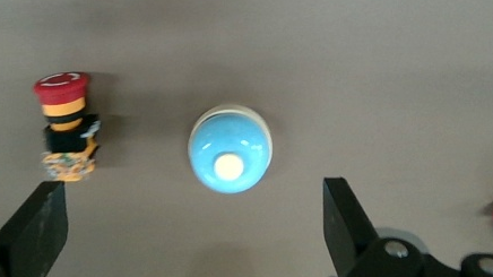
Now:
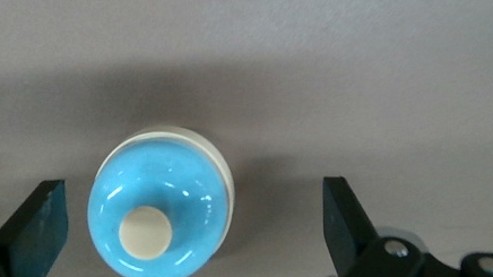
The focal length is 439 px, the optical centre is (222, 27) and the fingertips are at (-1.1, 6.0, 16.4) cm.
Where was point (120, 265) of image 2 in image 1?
[211, 182]
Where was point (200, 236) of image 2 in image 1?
[256, 168]
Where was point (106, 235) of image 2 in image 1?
[204, 167]
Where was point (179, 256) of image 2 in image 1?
[245, 178]
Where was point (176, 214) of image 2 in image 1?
[244, 157]
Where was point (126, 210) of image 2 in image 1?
[216, 154]
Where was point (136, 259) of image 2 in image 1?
[223, 179]
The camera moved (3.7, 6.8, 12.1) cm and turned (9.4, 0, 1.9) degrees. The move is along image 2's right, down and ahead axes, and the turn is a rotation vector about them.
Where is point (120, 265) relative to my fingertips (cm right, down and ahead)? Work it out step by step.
Match in image 1: (211, 182)
Lens distortion: small
Corrected for the turn = (211, 182) rotated by (-9.4, 0, -1.9) degrees = (217, 269)
Parallax in x = 217 − 120 = 97 px
Pixels from centre = 217 − 222 = -5 px
Depth = (focal length × move right − pixels from centre × move ahead) ÷ parallax = (439 × 3.7 − (-5) × 12.1) ÷ 97 = (1624.3 − (-60.5)) ÷ 97 = 1684.8 ÷ 97 = 17.4 cm
Right of the camera = (x − centre x) × depth ÷ focal length = (120 − 222) × 17.4 ÷ 439 = -4.0 cm
Down from the camera = (y − centre y) × depth ÷ focal length = (265 − 27) × 17.4 ÷ 439 = 9.4 cm
From the fingertips = (right, down, depth) − fingertips = (-4.0, 9.4, 17.4) − (-1.1, 6.0, 16.4) = (-2.9, 3.4, 1.0) cm
Between the fingers? no
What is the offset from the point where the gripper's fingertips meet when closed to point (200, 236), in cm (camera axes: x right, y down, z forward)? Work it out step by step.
Match in image 1: (256, 168)
Lens distortion: small
Corrected for the turn = (256, 168) rotated by (-9.4, 0, -1.9) degrees = (265, 251)
Parallax in x = 265 − 200 = 65 px
Pixels from centre = 265 − 222 = 43 px
Depth = (focal length × move right − pixels from centre × move ahead) ÷ parallax = (439 × 3.7 − 43 × 12.1) ÷ 65 = (1624.3 − 520.3) ÷ 65 = 1104 ÷ 65 = 17.0 cm
Right of the camera = (x − centre x) × depth ÷ focal length = (200 − 222) × 17.0 ÷ 439 = -0.9 cm
Down from the camera = (y − centre y) × depth ÷ focal length = (236 − 27) × 17.0 ÷ 439 = 8.1 cm
From the fingertips = (right, down, depth) − fingertips = (-0.9, 8.1, 17.0) − (-1.1, 6.0, 16.4) = (0.2, 2.1, 0.6) cm
Between the fingers? no
